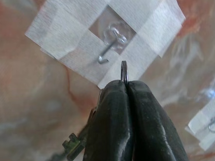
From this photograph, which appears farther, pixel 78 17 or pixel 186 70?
pixel 186 70

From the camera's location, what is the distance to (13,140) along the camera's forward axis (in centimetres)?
14.4

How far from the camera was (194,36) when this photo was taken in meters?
0.150

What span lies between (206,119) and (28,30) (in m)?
0.252

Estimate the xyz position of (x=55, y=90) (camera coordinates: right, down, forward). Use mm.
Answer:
(-43, 8, 132)

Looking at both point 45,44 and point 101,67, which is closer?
point 45,44

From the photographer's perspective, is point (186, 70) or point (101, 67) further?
point (186, 70)

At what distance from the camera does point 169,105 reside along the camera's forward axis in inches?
7.44

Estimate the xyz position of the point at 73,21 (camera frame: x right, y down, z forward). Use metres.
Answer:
(-0.024, -0.042, 0.111)

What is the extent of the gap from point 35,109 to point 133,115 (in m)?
0.100

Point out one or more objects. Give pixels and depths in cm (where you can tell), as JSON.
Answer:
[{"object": "key ring", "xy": [124, 70]}, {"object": "small metal hook", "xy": [107, 47], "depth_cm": 12.7}]

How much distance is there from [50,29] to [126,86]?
0.066m

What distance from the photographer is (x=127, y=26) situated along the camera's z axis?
4.89 inches

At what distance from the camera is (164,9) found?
0.127m

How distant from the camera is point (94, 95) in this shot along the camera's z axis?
0.147 m

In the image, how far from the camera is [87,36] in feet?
0.389

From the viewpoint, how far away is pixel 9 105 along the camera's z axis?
0.126 meters

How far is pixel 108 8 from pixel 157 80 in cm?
8.8
